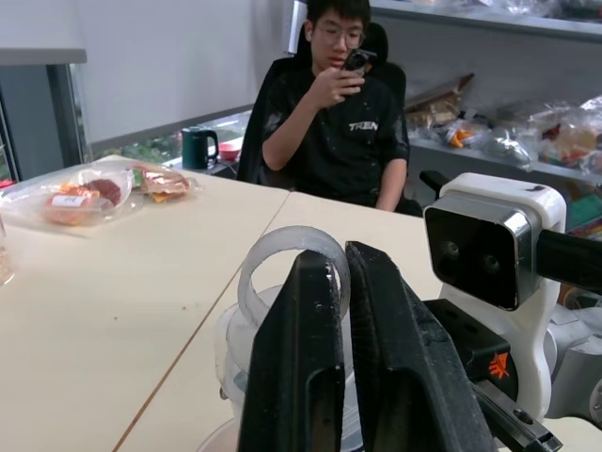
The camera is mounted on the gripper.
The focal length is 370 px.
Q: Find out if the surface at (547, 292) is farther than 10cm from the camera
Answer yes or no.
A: yes
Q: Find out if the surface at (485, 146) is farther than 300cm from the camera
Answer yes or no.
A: no
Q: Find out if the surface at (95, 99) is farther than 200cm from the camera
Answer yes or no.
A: no
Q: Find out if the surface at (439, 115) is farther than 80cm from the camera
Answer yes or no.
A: yes
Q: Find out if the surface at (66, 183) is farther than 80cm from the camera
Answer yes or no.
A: no
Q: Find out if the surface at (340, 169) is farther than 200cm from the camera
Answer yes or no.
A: no
